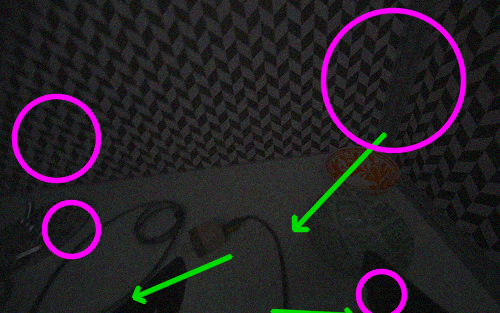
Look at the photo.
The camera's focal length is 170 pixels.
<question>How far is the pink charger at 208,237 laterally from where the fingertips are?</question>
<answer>left 0.078 m</answer>
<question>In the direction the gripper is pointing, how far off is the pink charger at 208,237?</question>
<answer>approximately 0.128 m</answer>
